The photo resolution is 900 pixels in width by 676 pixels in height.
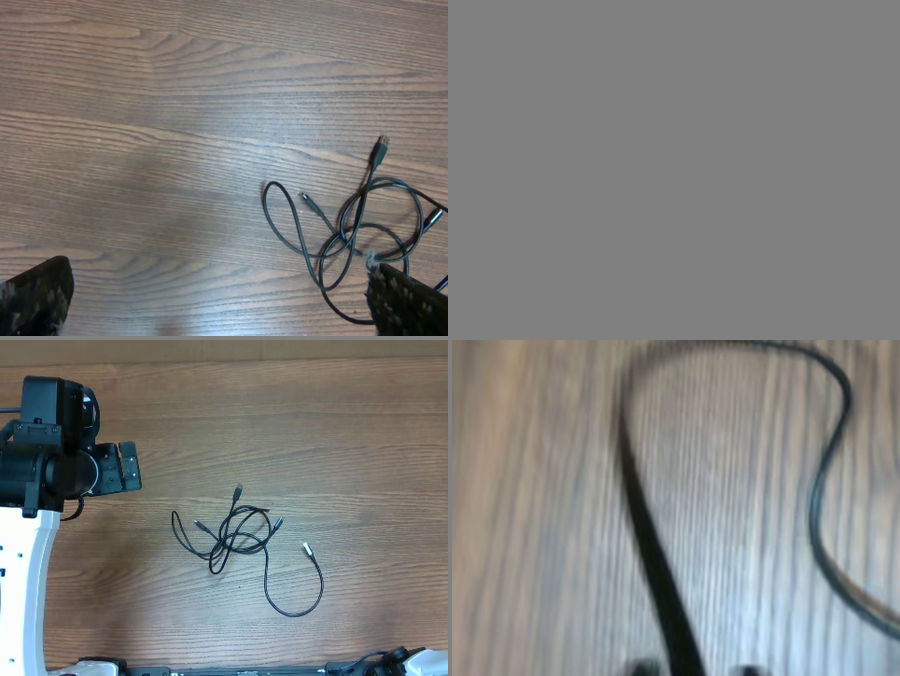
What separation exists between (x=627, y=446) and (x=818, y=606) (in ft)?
0.403

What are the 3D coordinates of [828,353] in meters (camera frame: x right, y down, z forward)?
(0.073, -0.074, 0.312)

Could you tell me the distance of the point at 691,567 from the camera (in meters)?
0.337

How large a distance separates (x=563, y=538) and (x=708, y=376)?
113 millimetres

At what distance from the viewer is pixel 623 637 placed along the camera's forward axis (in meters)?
0.349

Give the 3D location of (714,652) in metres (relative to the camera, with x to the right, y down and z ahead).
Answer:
(0.019, 0.070, 0.335)

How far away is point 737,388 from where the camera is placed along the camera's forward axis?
0.326m

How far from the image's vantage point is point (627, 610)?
0.348 metres

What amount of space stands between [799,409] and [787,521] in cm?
5.4

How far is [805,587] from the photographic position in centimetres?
32.0

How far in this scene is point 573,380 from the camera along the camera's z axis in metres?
0.352

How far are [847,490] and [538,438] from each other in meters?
0.163

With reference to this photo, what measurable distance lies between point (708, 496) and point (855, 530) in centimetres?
7.2

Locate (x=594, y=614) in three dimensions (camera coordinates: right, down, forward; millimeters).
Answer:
(-41, 54, 353)

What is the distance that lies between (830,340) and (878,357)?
0.078 ft

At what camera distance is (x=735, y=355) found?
0.325m

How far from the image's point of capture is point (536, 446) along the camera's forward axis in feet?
1.181

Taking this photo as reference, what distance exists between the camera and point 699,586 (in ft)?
1.102
